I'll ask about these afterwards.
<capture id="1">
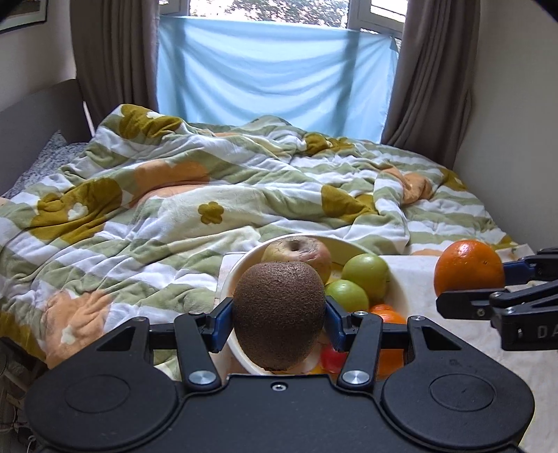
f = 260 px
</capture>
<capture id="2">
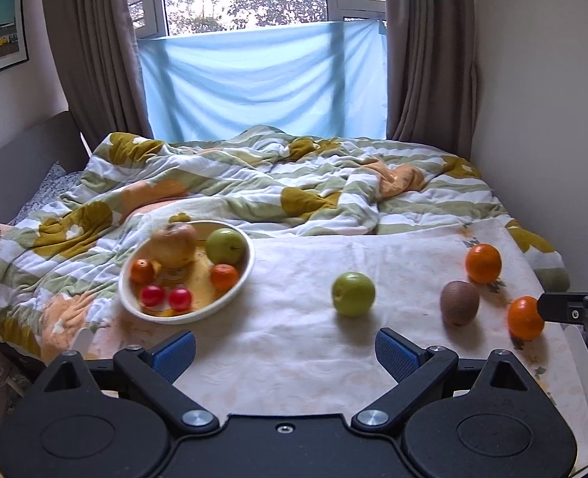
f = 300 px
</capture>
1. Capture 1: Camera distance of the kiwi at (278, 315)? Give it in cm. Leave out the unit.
11.5
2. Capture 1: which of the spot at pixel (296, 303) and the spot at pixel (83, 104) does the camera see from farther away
spot at pixel (83, 104)
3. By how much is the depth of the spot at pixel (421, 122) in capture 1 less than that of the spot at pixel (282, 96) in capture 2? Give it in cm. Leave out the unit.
27.7
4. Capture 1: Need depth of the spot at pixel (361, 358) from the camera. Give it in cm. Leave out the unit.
7.1
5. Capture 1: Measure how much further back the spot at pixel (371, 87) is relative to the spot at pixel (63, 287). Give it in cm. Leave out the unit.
76.0
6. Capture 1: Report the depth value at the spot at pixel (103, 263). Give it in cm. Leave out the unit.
50.9
